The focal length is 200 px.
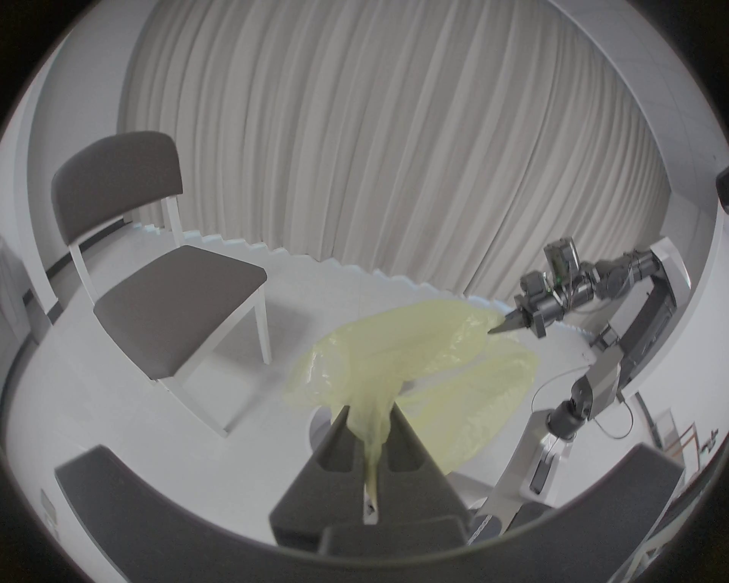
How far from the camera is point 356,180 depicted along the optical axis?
3.858ft

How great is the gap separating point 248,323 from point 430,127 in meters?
1.525

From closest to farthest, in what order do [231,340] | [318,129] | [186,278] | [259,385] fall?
[186,278]
[259,385]
[231,340]
[318,129]

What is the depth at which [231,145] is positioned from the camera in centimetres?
98.2

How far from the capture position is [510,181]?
3.478 ft

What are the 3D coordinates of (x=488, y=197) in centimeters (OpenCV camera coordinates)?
(85.7, -65.5, 113.9)

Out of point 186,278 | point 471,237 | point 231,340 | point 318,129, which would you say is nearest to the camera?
point 186,278

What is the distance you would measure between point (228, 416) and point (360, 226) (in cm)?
129.4

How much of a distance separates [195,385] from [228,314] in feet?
1.640

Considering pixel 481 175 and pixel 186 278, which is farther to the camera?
pixel 481 175

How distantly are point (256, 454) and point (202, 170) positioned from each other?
5.764 feet

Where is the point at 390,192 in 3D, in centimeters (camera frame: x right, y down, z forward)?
(17.0, -64.1, 116.8)

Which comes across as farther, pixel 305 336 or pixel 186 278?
pixel 305 336

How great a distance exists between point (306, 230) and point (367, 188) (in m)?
0.536

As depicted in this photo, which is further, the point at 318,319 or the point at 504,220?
the point at 504,220

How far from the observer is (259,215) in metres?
1.329

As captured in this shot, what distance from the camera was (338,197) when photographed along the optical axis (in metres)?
1.256

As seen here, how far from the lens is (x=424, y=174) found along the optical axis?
1105mm

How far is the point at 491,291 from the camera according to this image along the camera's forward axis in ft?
5.306

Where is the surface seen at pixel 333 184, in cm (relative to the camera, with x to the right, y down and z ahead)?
(-19.7, -69.9, 116.3)

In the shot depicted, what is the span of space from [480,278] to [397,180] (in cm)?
101.7

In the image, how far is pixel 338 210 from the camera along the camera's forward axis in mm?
1317

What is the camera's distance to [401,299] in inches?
54.35
